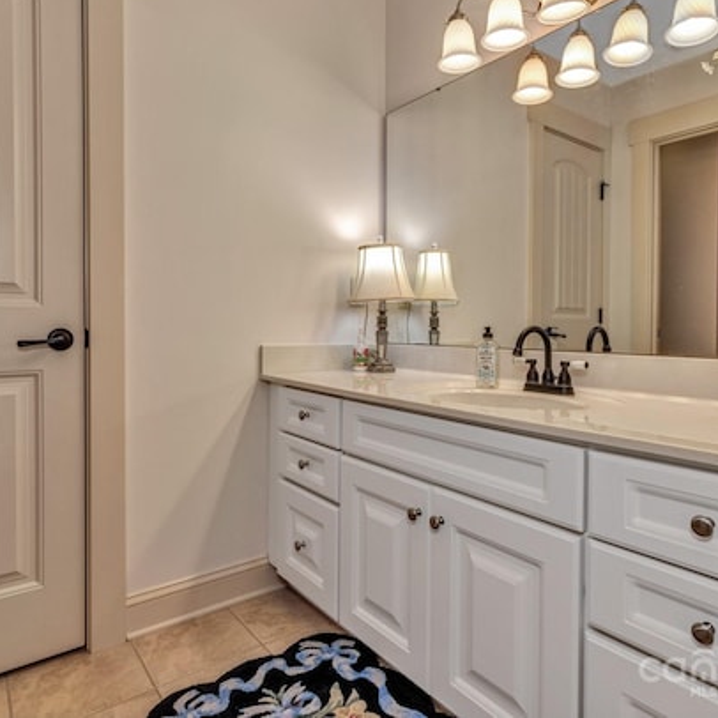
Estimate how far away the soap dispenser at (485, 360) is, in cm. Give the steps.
Endpoints: (487, 325), (487, 388)
Physical size ≈ 19.3 cm
Size in pixels = 388 − 325 = 63 px
Focal length ≈ 540 px
Depth = focal length × physical size ÷ size in pixels = 540 × 19.3 ÷ 63 = 165.4 cm
